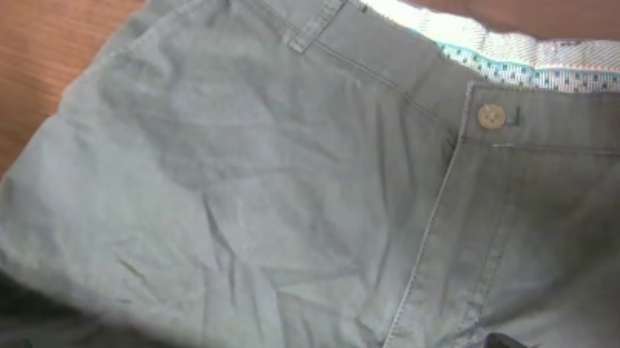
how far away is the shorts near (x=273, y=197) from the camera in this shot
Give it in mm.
296 millimeters
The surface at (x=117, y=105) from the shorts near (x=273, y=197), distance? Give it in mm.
120 millimeters
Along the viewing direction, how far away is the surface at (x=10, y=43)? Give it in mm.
350 millimeters
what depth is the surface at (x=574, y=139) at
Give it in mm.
298 millimeters
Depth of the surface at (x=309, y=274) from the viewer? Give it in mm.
281 millimeters
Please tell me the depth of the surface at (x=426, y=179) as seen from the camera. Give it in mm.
297 millimeters
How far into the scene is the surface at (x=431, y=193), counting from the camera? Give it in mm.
294 millimeters
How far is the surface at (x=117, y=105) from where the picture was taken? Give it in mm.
315 millimeters
